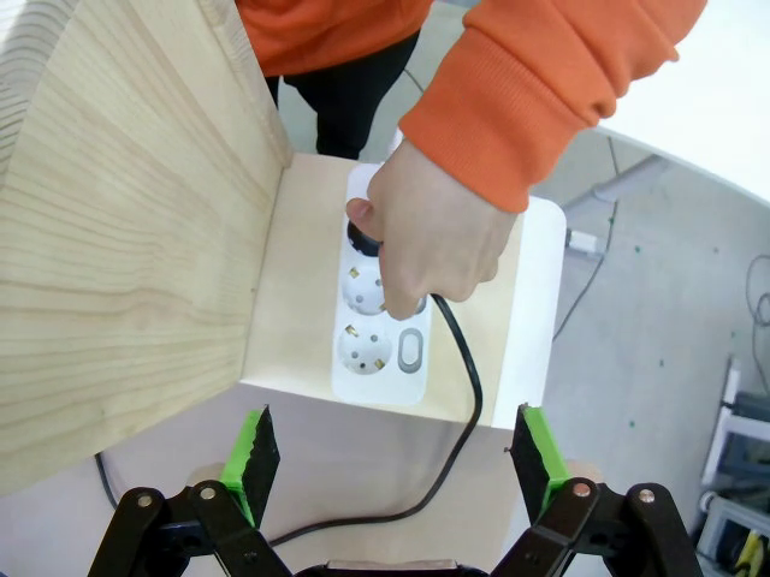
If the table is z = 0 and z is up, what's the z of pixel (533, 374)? 5.8 centimetres
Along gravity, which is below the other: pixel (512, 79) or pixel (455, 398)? pixel (455, 398)
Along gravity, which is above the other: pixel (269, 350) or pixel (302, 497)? pixel (269, 350)
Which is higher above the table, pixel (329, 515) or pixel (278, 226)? pixel (278, 226)
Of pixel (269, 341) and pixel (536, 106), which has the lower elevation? pixel (269, 341)
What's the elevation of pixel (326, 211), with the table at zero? 5.7 centimetres
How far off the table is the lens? 40.2 centimetres
